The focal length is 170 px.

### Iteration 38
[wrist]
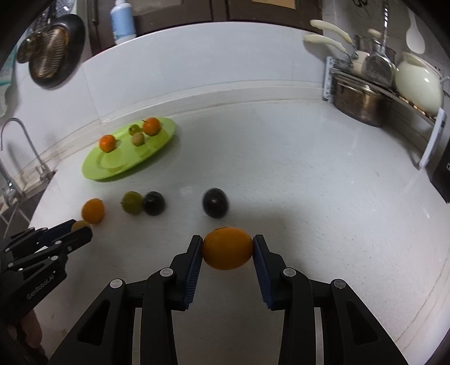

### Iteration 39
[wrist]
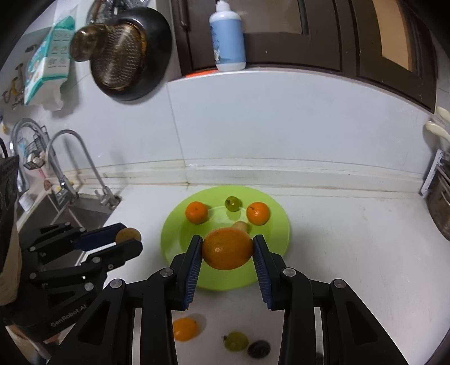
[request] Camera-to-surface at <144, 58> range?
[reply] Approx. 212 millimetres.
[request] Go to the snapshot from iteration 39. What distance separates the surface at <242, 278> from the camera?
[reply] Approx. 215 millimetres.
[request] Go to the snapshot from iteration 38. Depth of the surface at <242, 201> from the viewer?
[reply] Approx. 196 millimetres.
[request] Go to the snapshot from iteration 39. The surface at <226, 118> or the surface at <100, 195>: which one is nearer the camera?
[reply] The surface at <226, 118>.
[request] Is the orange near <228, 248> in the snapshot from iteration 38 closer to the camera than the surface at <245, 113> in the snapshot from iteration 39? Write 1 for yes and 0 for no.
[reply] 1
